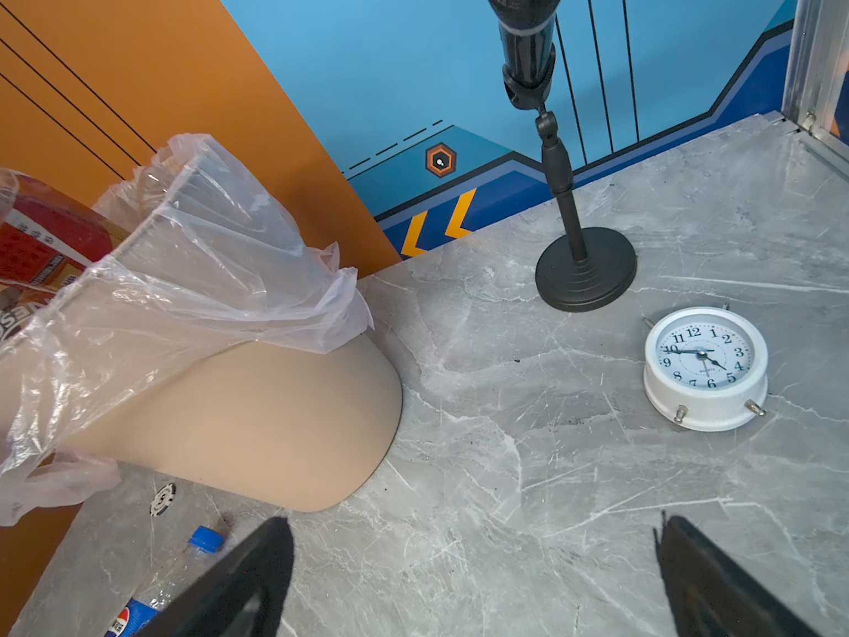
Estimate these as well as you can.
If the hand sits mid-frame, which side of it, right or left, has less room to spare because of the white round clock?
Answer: right
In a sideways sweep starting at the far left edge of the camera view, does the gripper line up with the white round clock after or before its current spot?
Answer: after
